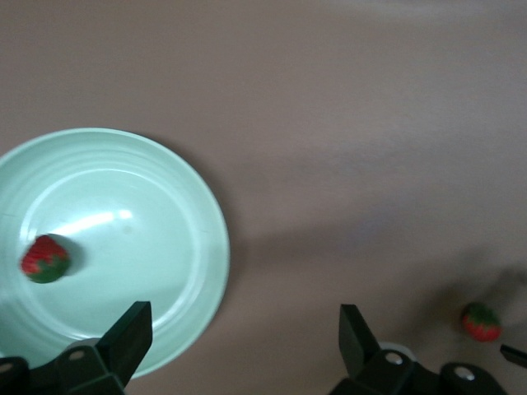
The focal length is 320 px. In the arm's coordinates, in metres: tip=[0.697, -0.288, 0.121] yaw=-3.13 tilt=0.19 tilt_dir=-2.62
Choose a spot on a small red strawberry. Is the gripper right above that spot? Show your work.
Small red strawberry: pixel (480, 321)
Spot straight below the gripper: (232, 271)
Gap right in the image ≈ 0.239 m
Gap up in the image ≈ -0.059 m
Image right, in the arm's axes = (cos(yaw), sin(yaw)) = (cos(-3.13), sin(-3.13)) = (-1.000, -0.012)
Image up, in the arm's axes = (-sin(yaw), cos(yaw)) = (0.012, -1.000)
Move = gap right × image right + gap up × image up = 0.239 × (-1.000, -0.012) + (-0.059) × (0.012, -1.000) = (-0.240, 0.056) m
Target = tip + move = (0.697, -0.288) + (-0.240, 0.056) = (0.457, -0.232) m
Length of the move = √((-0.240)² + 0.056²) = 0.246 m
Lined up (within 0.02 m)? 0.246 ≥ 0.02, so no
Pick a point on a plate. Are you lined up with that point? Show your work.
Plate: pixel (137, 221)
Spot straight below the gripper: (232, 271)
Gap right in the image ≈ -0.078 m
Gap up in the image ≈ 0.047 m
Image right, in the arm's axes = (cos(yaw), sin(yaw)) = (cos(-3.13), sin(-3.13)) = (-1.000, -0.012)
Image up, in the arm's axes = (-sin(yaw), cos(yaw)) = (0.012, -1.000)
Move = gap right × image right + gap up × image up = -0.078 × (-1.000, -0.012) + 0.047 × (0.012, -1.000) = (0.079, -0.046) m
Target = tip + move = (0.697, -0.288) + (0.079, -0.046) = (0.776, -0.334) m
Length of the move = √(0.079² + (-0.046)²) = 0.091 m
Lined up (within 0.02 m)? 0.091 ≥ 0.02, so no
